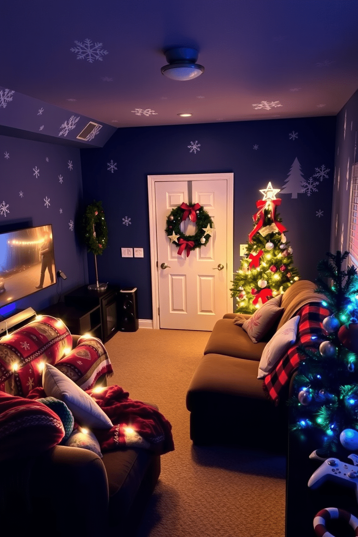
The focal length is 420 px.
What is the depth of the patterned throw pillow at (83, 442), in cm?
211.9
